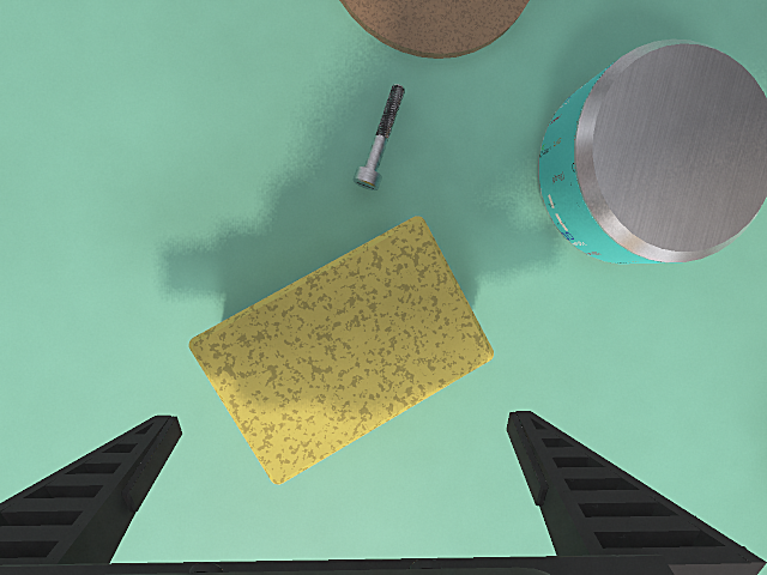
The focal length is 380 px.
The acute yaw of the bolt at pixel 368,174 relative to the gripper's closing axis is 70 degrees.
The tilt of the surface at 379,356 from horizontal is 0 degrees.
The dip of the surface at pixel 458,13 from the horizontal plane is 0 degrees.
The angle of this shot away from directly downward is 7 degrees.
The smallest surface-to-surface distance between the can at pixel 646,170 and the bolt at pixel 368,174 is 6.4 cm.
